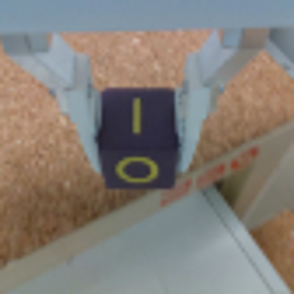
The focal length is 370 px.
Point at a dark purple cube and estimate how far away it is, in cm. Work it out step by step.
Pixel: (138, 141)
Edge pixels: (99, 138), (176, 138)
Apparent size = 176 − 99 = 77 px
Actual size ≈ 3.5 cm
Depth = focal length × actual size ÷ apparent size = 370 × 3.5 ÷ 77 = 16.8 cm
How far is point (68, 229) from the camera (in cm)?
21.0
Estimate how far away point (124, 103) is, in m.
0.176
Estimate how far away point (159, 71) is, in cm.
25.7
